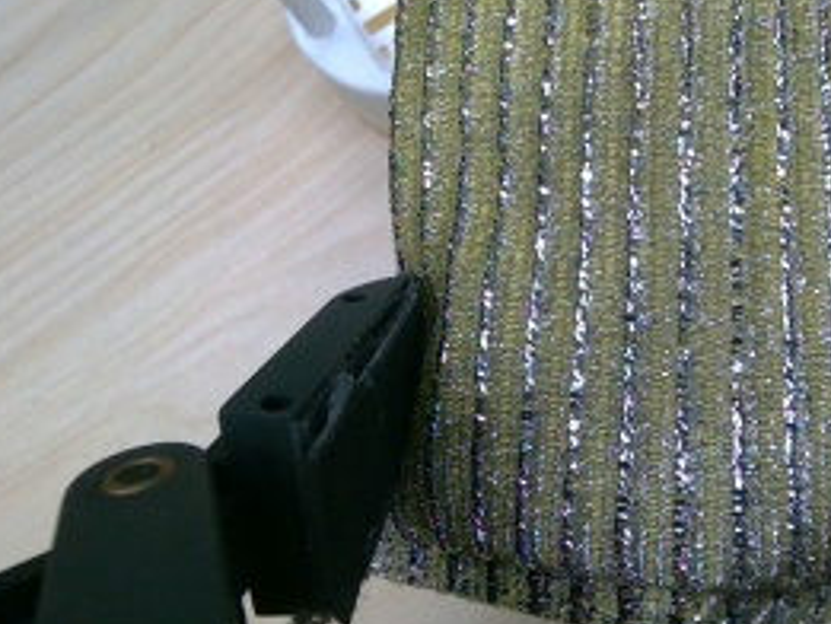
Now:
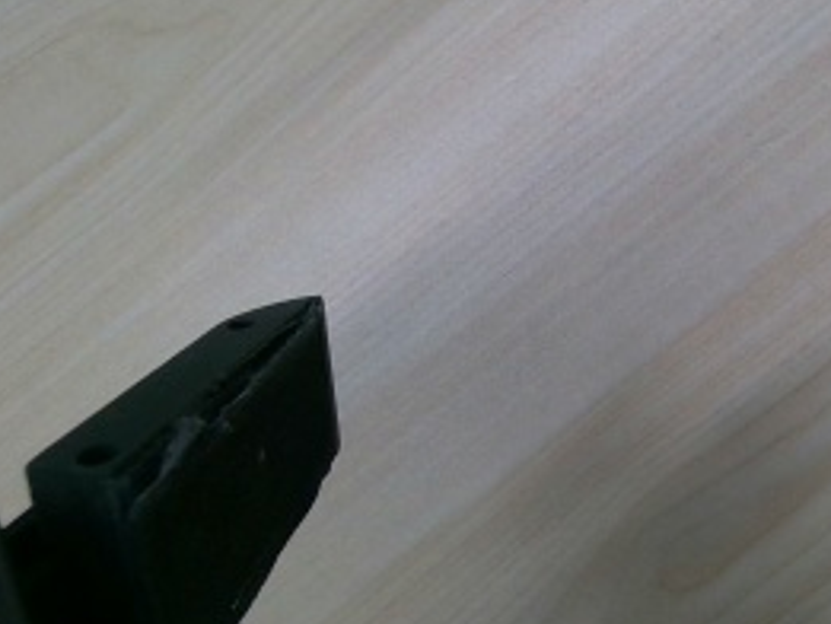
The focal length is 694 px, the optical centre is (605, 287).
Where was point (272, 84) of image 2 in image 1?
hidden
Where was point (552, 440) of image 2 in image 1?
out of view
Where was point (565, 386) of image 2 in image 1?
out of view
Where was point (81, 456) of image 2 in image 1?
on the gripper
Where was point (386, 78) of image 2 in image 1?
hidden
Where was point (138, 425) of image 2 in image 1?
on the gripper
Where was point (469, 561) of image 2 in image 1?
out of view
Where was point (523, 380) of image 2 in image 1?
out of view
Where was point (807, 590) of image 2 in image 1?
out of view
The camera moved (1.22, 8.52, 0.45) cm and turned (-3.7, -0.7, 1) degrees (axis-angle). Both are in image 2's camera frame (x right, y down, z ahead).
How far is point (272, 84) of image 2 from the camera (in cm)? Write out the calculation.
Match in image 1: hidden, so can't triangulate
Depth ≈ 15.9 cm
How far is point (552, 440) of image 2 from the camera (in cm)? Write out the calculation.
Match in image 1: out of view, so can't triangulate
Depth ≈ 13.7 cm
